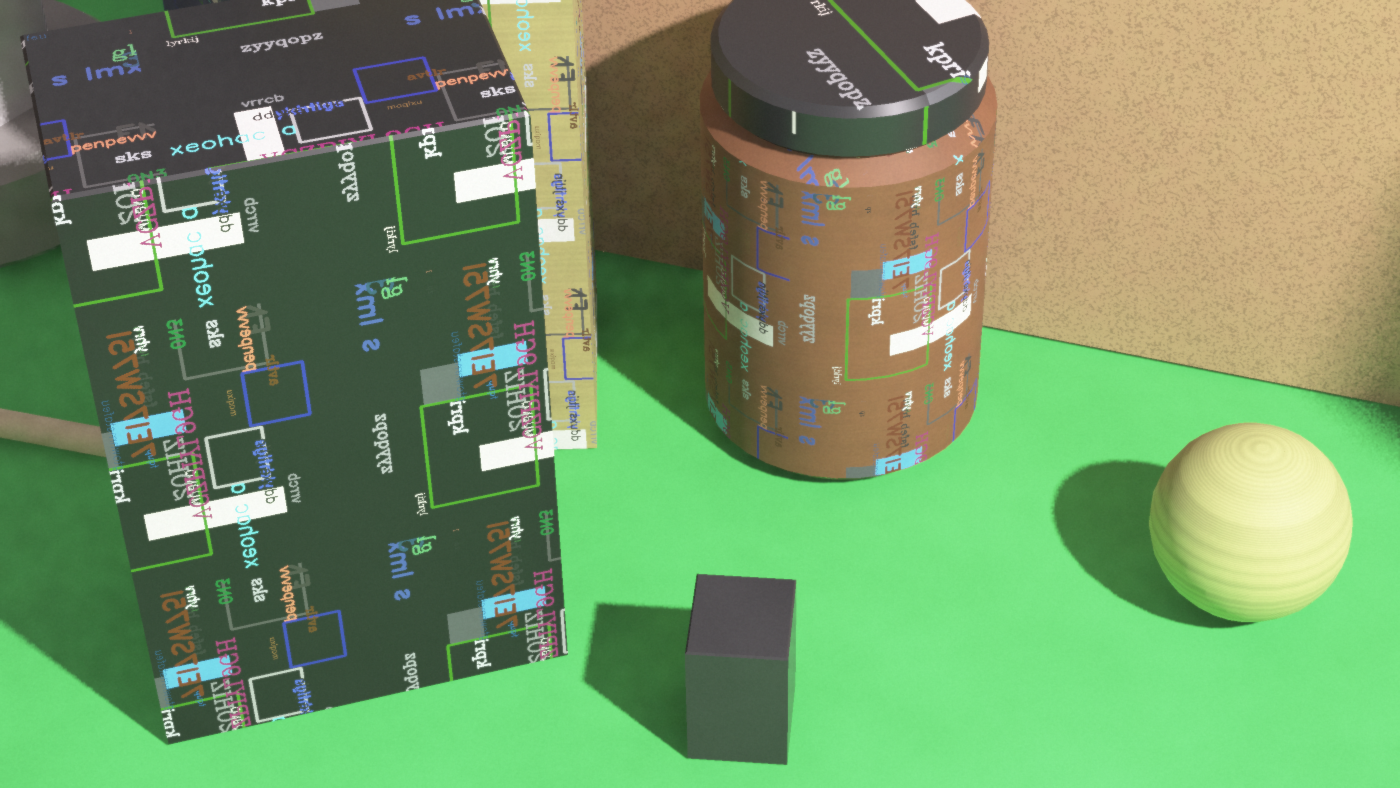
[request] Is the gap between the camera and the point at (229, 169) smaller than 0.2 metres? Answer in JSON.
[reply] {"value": false}
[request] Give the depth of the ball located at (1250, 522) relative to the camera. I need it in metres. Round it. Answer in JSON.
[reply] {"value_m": 0.63}
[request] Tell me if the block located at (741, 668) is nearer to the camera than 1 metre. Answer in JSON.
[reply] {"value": true}
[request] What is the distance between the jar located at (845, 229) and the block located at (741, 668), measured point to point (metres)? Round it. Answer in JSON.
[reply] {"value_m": 0.11}
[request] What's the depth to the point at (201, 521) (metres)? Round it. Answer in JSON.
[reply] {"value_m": 0.60}
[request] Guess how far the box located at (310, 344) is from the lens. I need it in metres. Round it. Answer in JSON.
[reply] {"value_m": 0.58}
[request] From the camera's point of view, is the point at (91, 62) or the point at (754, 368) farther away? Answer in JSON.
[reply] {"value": "point at (754, 368)"}
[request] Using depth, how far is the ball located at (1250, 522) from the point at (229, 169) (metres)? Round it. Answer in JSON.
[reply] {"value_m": 0.26}
